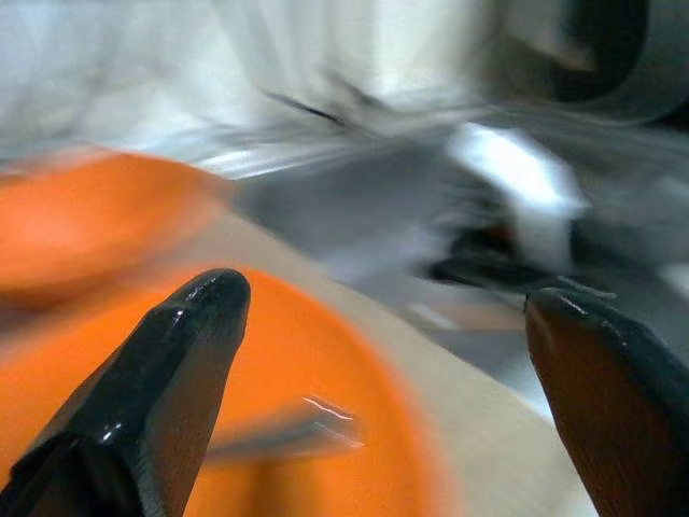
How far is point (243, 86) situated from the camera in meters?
0.528

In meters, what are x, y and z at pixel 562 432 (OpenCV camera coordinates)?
(0.043, 0.034, 0.086)

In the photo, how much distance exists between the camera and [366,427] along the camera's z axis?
173mm

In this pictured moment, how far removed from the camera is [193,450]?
0.072 meters

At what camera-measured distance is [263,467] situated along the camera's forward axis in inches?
6.55

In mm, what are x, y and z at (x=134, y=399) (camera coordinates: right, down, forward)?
(-29, 18, 58)

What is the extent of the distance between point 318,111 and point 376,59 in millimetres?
127

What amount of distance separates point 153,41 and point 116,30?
0.115 feet

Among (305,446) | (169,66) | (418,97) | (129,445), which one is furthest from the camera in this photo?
(418,97)

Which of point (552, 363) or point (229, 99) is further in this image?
point (229, 99)

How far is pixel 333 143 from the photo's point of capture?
1.708 feet

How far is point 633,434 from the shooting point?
0.214 ft

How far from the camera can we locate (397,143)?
56.4 cm

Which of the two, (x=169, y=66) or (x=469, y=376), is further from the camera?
(x=169, y=66)

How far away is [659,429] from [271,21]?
1.841 ft

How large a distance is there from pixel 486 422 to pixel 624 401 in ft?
0.392

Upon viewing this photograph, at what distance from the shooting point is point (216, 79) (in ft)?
1.662

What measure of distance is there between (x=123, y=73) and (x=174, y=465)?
48.8 centimetres

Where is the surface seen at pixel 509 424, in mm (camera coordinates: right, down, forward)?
(65, 67, 176)

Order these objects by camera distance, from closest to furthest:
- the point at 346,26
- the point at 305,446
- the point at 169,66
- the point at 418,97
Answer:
the point at 305,446
the point at 169,66
the point at 346,26
the point at 418,97

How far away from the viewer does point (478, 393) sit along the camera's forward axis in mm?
188

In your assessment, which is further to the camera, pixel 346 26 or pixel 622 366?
pixel 346 26

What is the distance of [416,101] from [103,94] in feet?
1.368
